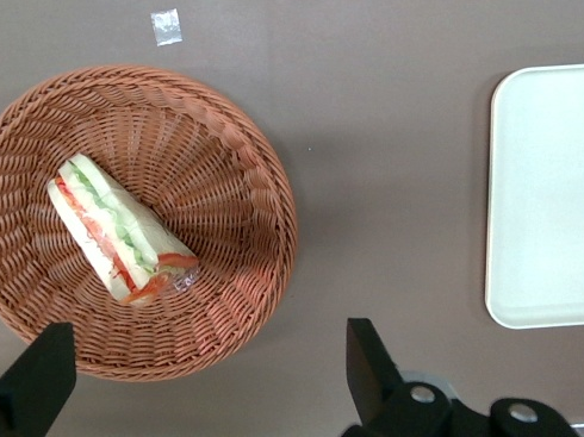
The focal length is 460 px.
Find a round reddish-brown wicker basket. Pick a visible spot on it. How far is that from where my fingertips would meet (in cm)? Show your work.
Where the fingertips would meet: at (207, 306), depth ≈ 16.3 cm
Round reddish-brown wicker basket: at (213, 151), depth ≈ 43.5 cm
Forward = object depth − fingertip depth = 43.5 − 16.3 = 27.2 cm
Right of the fingertips ≈ -1.4 cm
Down from the fingertips ≈ -5.8 cm
Straight-line distance = √(forward² + right² + down²) = √(27.2² + (-1.4)² + (-5.8)²) = 27.8 cm
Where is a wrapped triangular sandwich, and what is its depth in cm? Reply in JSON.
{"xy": [120, 232], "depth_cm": 35.7}
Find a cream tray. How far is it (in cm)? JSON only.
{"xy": [560, 199], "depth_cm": 45.6}
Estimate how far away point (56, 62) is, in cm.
43.3
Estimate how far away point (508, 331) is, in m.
0.486
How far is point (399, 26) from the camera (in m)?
0.428
